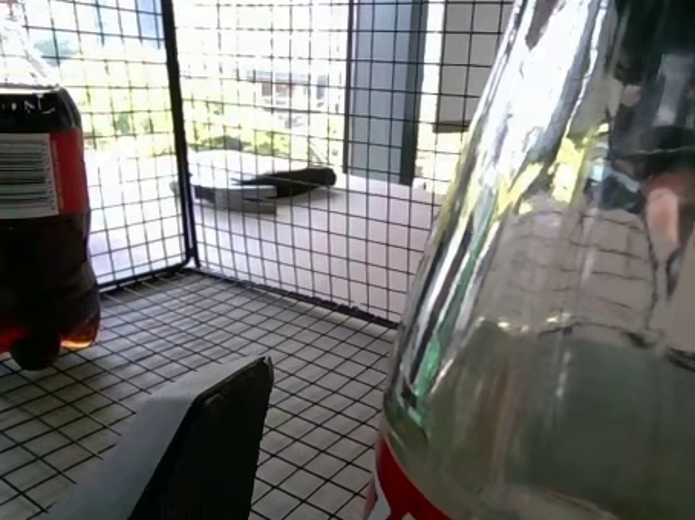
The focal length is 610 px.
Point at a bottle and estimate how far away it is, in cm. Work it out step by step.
Position in the image: (14, 276)
Edge pixels: (16, 5), (16, 360)
Size in the image = 360 - 5 = 355 px
Actual size ≈ 14.2 cm
Depth = focal length × actual size / size in the image = 610 × 14.2 / 355 = 24.4 cm
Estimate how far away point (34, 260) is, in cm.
24.2
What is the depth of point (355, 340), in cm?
32.3
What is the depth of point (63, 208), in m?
0.244
